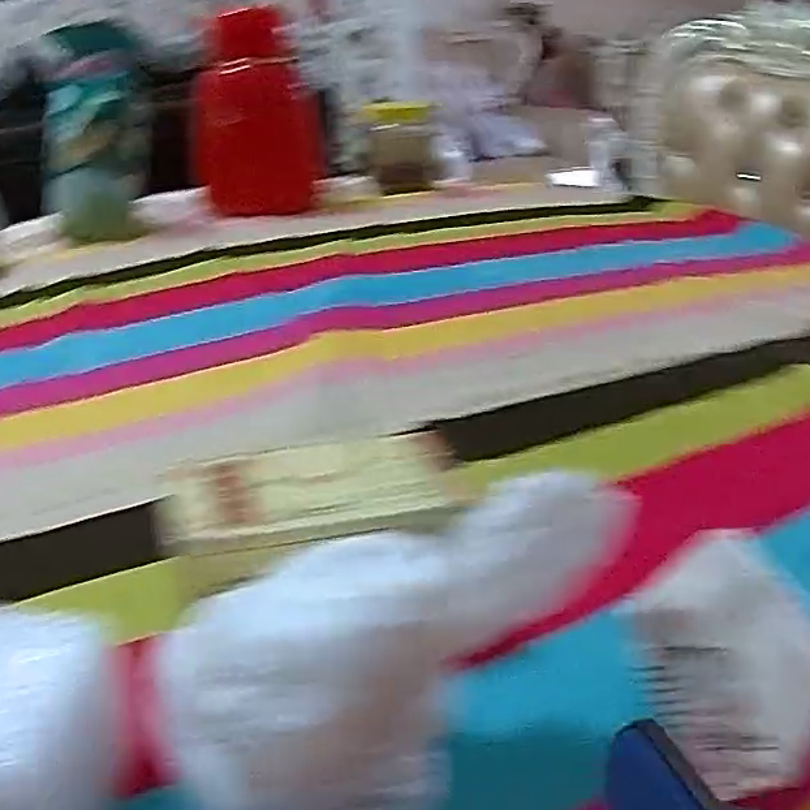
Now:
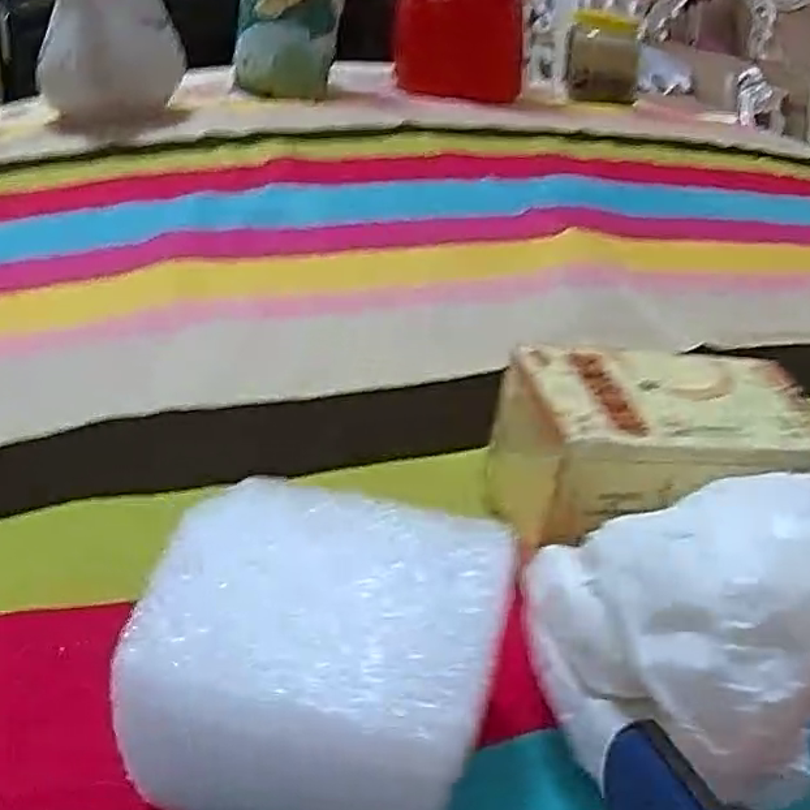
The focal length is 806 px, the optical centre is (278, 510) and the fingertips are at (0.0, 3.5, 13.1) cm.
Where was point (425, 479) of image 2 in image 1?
[122, 586]
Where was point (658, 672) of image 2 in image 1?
[219, 719]
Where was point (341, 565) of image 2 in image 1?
out of view
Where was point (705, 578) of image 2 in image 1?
[242, 640]
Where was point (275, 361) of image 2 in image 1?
[35, 499]
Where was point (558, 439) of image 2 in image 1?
[179, 542]
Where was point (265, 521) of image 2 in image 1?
out of view
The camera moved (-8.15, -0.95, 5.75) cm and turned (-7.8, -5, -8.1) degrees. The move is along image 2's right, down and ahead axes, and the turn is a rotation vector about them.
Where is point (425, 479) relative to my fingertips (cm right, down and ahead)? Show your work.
Same point in image 1: (122, 586)
Lens distortion: small
With the camera's turn undone = (122, 586) rotated by (7.8, 5, 8.1) degrees = (193, 459)
Parallax in x = 193 − 425 = -232 px
Pixels from centre = 193 − 278 = -85 px
Depth = (focal length × move right − pixels from centre × move ahead) ÷ parallax = (806 × (-8.15) − (-85) × 5.75) ÷ (-232) = (-6568.9 − (-488.75)) ÷ (-232) = -6080.15 ÷ (-232) = 26.2 cm
Right of the camera = (x − centre x) × depth ÷ focal length = (425 − 278) × 26.2 ÷ 806 = 4.8 cm
Down from the camera = (y − centre y) × depth ÷ focal length = (479 − 510) × 26.2 ÷ 806 = -1.0 cm
From the fingertips = (right, down, depth) − fingertips = (4.8, -1.0, 26.2) − (0.0, 3.5, 13.1) = (4.8, -4.5, 13.1) cm
If I closed now, would that point be between the fingertips? no
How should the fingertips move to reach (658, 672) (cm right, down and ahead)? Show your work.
Same point in image 1: (219, 719)
Lens distortion: too large to triangulate
Depth ≈ 15.3 cm
Right of the camera ≈ 8.0 cm
Down from the camera ≈ 3.4 cm
From the fingertips = (right, down, depth) − fingertips = (8.0, 3.4, 15.3) − (0.0, 3.5, 13.1) = (8.0, -0.1, 2.2) cm
If I closed now, would that point be between the fingertips? no
